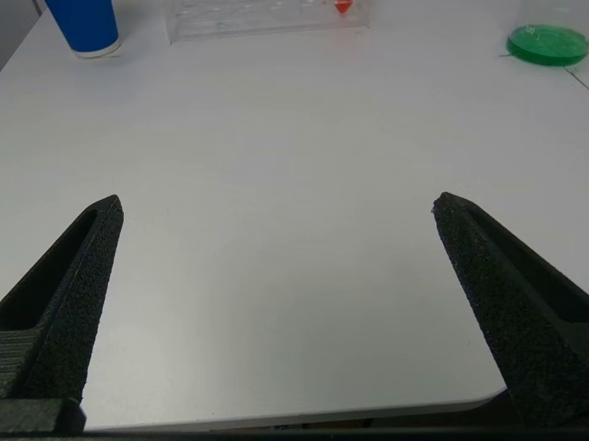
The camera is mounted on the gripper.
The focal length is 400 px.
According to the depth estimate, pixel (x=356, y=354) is 9.0 inches from the camera.
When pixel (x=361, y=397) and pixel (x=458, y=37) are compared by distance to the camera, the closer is pixel (x=361, y=397).
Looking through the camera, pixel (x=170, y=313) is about 9.5 inches away.
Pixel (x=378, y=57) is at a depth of 17.1 inches.
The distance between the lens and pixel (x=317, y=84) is 15.8 inches.
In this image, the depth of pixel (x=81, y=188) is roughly 12.1 inches.
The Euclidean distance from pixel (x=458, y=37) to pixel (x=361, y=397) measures 16.5 inches.
